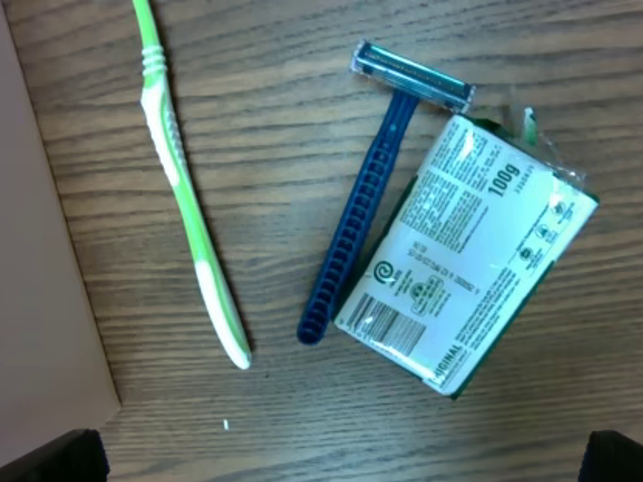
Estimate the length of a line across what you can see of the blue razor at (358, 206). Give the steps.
Physical span ≈ 11.4 cm
Edge pixels: (301, 342), (418, 63)
Span in the image = √((418 - 301)² + (342 - 63)²) = 303 px
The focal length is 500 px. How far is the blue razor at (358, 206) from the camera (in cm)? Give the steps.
Distance = focal length · physical span / span in the image = 500 · 11.4 / 303 = 18.8 cm
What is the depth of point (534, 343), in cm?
20.3
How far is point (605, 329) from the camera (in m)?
0.199
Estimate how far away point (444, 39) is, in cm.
18.2
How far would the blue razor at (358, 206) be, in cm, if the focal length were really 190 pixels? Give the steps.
Distance = focal length · physical span / span in the image = 190 · 11.4 / 303 = 7.1 cm
